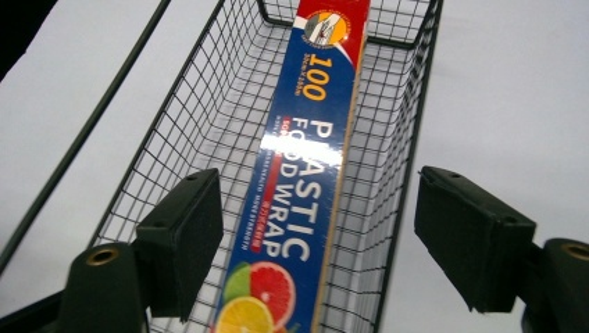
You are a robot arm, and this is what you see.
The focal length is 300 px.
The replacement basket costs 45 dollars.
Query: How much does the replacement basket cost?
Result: The replacement basket costs 45 dollars.
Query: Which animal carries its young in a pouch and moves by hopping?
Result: A kangaroo carries its young in a pouch and moves by hopping.
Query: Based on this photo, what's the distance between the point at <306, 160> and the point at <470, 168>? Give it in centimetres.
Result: 13.4 cm
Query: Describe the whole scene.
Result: A long, mostly blue box of plastic food wrap lies in a black wire mesh basket on a pale surface. Two black gripper fingers reach in from the left and right sides of the view.
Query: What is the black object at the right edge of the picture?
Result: It is one of the gripper's fingers.
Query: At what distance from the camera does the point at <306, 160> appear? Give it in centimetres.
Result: 17.9 cm
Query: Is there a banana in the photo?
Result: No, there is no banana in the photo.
